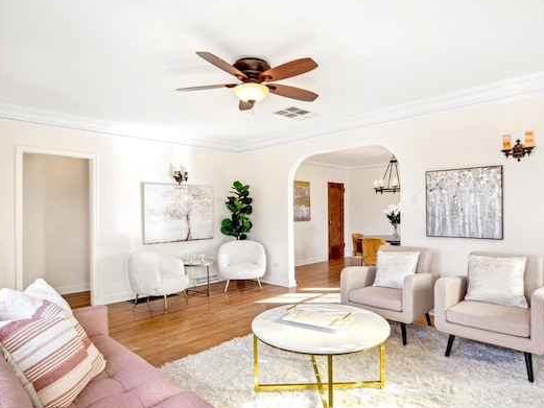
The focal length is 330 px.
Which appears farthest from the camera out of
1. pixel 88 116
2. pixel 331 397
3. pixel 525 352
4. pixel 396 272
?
pixel 88 116

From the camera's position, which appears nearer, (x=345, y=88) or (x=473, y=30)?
(x=473, y=30)

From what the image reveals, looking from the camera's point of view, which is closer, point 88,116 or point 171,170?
point 88,116

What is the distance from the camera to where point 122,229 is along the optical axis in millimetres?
4959

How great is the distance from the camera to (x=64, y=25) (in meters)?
2.35

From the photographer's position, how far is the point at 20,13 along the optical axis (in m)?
2.22

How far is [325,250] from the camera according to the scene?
28.4ft

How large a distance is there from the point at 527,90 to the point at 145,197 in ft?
16.3

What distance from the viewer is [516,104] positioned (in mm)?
3388

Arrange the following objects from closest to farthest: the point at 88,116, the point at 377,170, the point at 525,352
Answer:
the point at 525,352, the point at 88,116, the point at 377,170

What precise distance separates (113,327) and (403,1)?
162 inches

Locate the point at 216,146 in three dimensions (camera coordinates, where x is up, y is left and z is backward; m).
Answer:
(1.03, 0.99, -6.05)

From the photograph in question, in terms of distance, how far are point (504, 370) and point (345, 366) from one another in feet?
4.03

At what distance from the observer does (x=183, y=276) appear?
466 centimetres

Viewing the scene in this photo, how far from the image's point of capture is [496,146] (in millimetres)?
3497

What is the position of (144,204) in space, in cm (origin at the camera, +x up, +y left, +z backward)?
(0, 194, -515)

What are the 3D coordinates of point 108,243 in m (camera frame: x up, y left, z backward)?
(-0.57, 2.33, -4.81)

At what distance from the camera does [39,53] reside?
276cm

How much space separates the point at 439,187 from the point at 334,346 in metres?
2.65

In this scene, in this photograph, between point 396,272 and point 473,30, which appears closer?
point 473,30

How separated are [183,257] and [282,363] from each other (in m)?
3.29

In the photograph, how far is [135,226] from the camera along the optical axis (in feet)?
16.7

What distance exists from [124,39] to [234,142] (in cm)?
364
